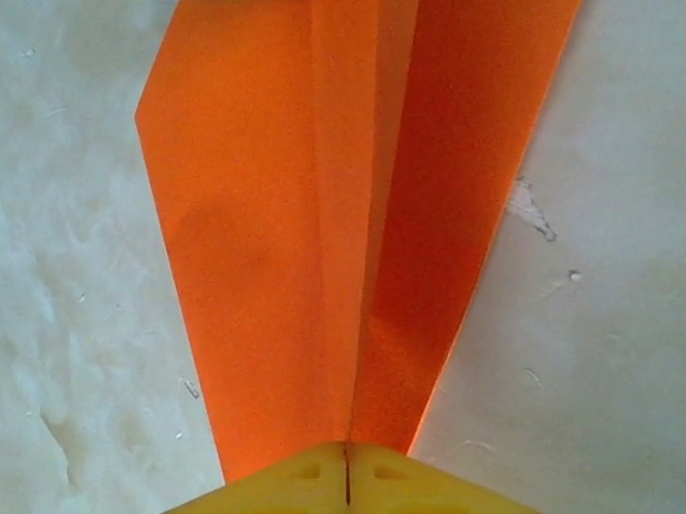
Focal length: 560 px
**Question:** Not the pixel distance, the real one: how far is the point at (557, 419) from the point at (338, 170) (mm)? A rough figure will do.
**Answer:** They're about 60 millimeters apart.

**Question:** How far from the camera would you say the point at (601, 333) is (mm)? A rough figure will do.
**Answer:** Somewhere near 86 millimeters.

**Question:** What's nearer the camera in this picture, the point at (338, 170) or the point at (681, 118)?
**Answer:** The point at (681, 118) is nearer.

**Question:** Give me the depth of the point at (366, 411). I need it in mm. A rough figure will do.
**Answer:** 102 millimeters or so.

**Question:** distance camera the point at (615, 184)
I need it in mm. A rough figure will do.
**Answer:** I'd say 87 millimeters.

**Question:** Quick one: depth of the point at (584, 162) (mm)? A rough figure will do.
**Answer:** 90 millimeters or so.

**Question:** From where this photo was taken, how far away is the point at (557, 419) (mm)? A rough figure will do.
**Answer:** About 88 millimeters from the camera.

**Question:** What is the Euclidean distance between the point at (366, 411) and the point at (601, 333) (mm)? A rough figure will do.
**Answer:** The distance is about 42 millimeters.

